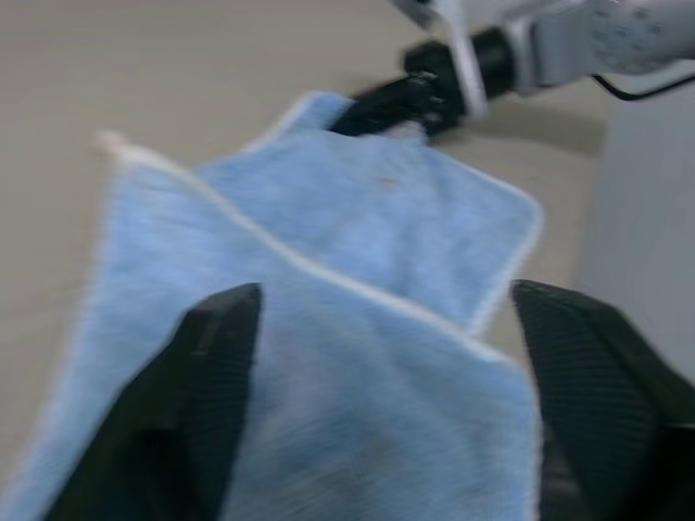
1. Is the towel at pixel <357, 250> at a shallower depth than point <257, 145>?
yes
2. Point <239, 179> vs point <200, 346>: is the first one nearer the camera?
no
3. Is point <571, 462> nearer the camera than point <504, 224>, or is it the reverse? Reply in plain English.
That's point <571, 462>.
4. How far away does point <488, 401> sit from the point where this was shot? Reply in plain English.
Approximately 15.5 cm.
5. What's the camera depth reading for point <400, 270>? Reply in plain English.
Depth: 21.0 cm.
